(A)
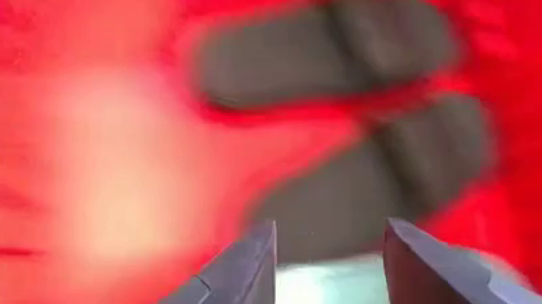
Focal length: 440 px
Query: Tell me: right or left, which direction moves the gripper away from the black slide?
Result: Left.
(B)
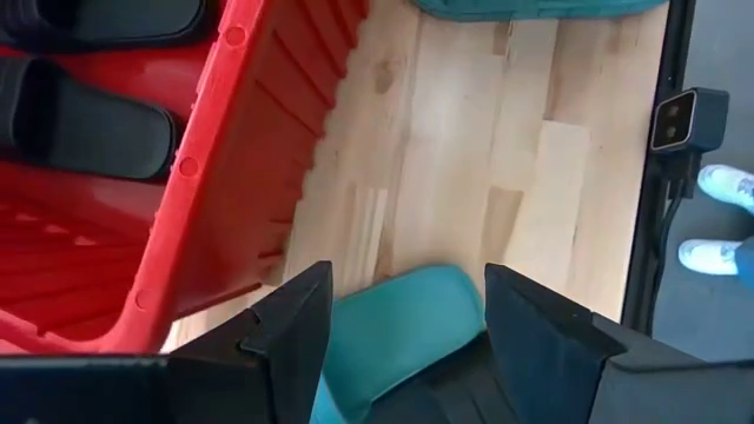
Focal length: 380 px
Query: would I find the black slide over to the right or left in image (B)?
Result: Left.
